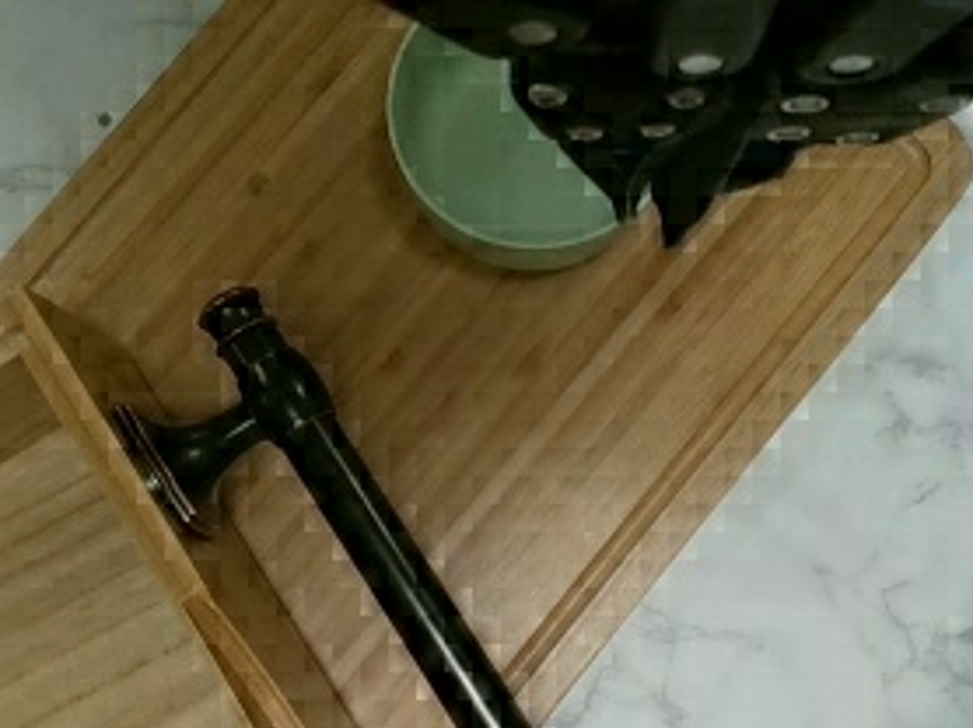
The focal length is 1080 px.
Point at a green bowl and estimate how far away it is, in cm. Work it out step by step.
Position in the image: (516, 204)
Endpoints: (400, 52), (563, 267)
Apparent span = √((563 - 400)² + (267 - 52)²) = 270 px
Real span ≈ 10.2 cm
Depth = focal length · real span / apparent span = 1080 · 10.2 / 270 = 40.8 cm
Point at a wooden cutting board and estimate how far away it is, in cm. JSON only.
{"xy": [568, 400], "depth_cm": 44.3}
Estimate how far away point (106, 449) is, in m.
0.35
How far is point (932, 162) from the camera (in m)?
0.45
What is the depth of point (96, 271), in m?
0.46
